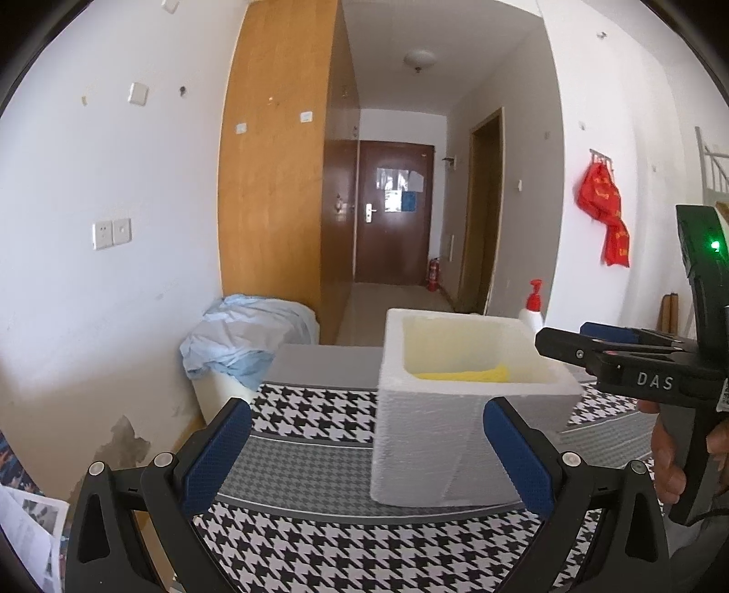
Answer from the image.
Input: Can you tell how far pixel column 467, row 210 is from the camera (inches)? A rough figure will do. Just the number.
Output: 103
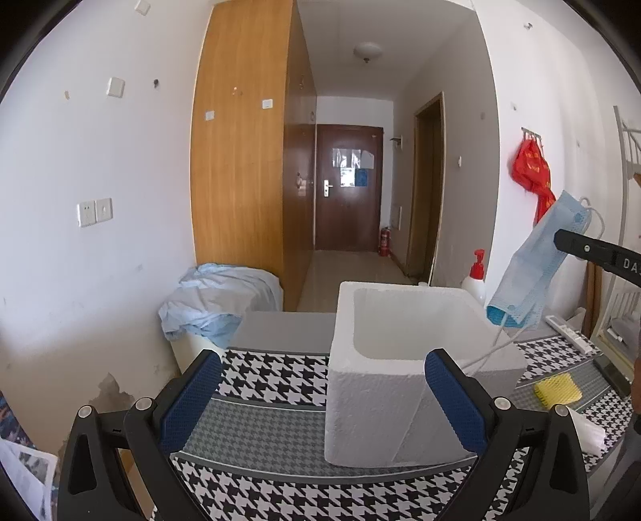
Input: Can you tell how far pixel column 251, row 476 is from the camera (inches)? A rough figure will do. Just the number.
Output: 8
